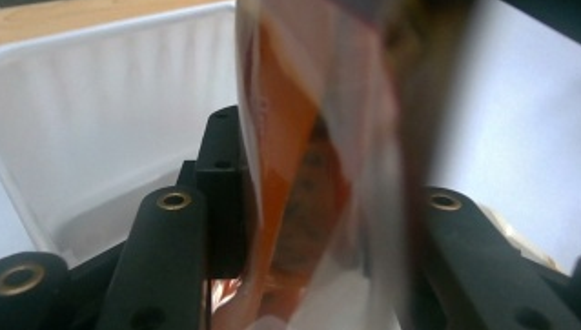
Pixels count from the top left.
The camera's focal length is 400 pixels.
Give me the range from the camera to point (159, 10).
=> 34.8 centimetres.
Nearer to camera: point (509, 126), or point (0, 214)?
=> Point (0, 214).
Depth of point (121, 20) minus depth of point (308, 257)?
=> 24.1 centimetres.
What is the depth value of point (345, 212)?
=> 7.9 centimetres.
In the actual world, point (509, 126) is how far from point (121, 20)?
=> 34.6 centimetres.
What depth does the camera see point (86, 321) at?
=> 6.0 centimetres.
